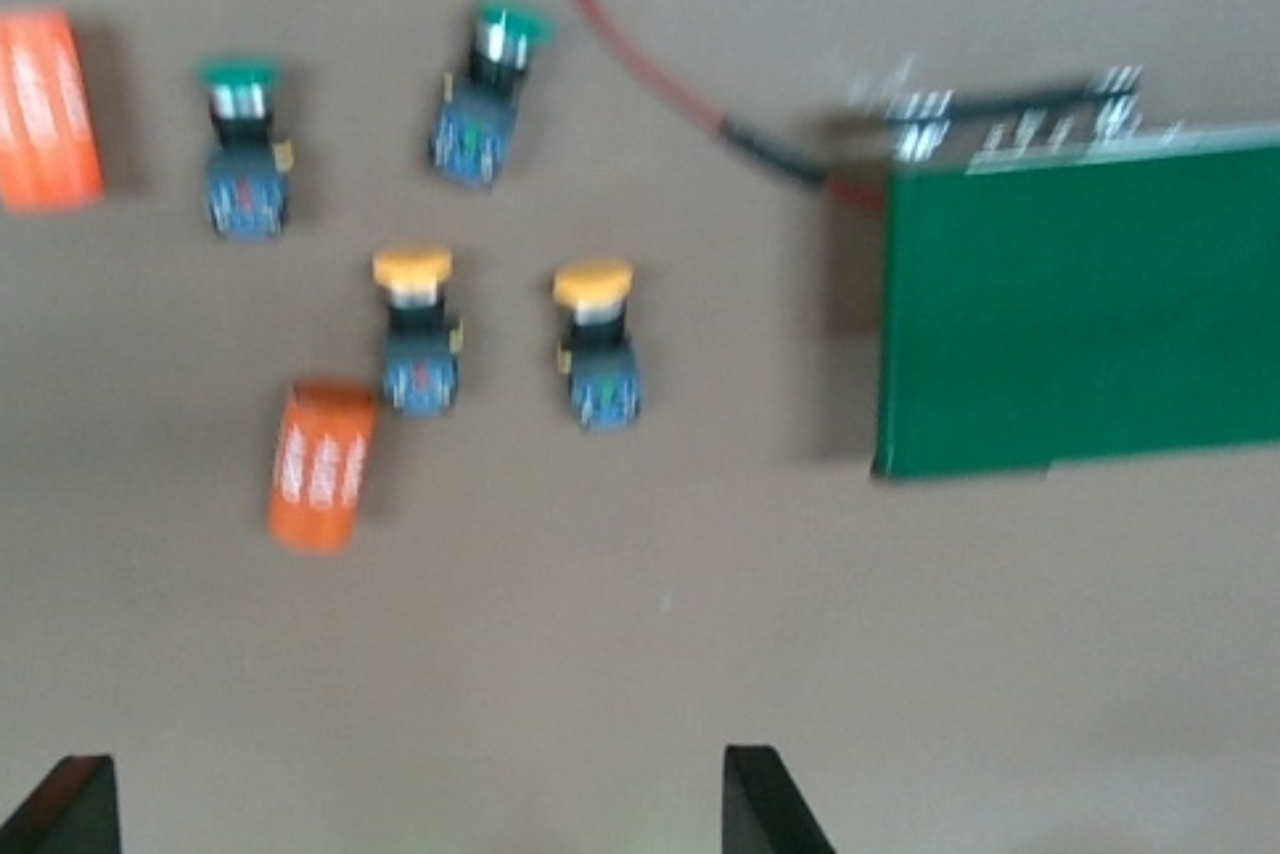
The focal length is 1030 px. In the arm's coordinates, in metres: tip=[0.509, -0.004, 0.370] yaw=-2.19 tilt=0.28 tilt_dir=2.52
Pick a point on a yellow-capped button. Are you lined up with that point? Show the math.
Yellow-capped button: at (585, 284)
Where the gripper would land: (468, 238)
Offset right in the image ≈ 0.057 m
Offset up in the image ≈ -0.018 m
Image right, in the arm's axes = (cos(yaw), sin(yaw)) = (cos(-2.19), sin(-2.19)) = (-0.580, -0.814)
Image up, in the arm's axes = (-sin(yaw), cos(yaw)) = (0.814, -0.580)
Move = offset right × image right + offset up × image up = 0.057 × (-0.580, -0.814) + (-0.018) × (0.814, -0.580) = (-0.048, -0.036) m
New position = tip + move = (0.509, -0.004) + (-0.048, -0.036) = (0.461, -0.040) m
Distance to move = √((-0.048)² + (-0.036)²) = 0.060 m
Lined up (within 0.02 m)? 0.060 ≥ 0.02, so no
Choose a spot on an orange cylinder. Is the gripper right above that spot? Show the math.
Orange cylinder: at (329, 416)
Where the gripper would land: (468, 238)
Offset right in the image ≈ -0.071 m
Offset up in the image ≈ -0.078 m
Image right, in the arm's axes = (cos(yaw), sin(yaw)) = (cos(-2.19), sin(-2.19)) = (-0.580, -0.814)
Image up, in the arm's axes = (-sin(yaw), cos(yaw)) = (0.814, -0.580)
Move = offset right × image right + offset up × image up = -0.071 × (-0.580, -0.814) + (-0.078) × (0.814, -0.580) = (-0.022, 0.103) m
New position = tip + move = (0.509, -0.004) + (-0.022, 0.103) = (0.487, 0.099) m
Distance to move = √((-0.022)² + 0.103²) = 0.105 m
Lined up (within 0.02 m)? 0.105 ≥ 0.02, so no
